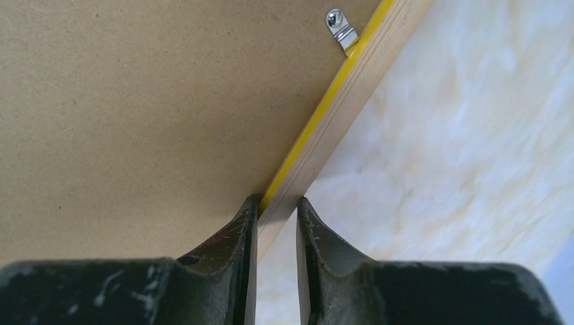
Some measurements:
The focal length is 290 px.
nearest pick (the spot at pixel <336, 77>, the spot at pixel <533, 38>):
The spot at pixel <336, 77>.
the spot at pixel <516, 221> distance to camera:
9.3 inches.
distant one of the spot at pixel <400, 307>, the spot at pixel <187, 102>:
The spot at pixel <187, 102>.
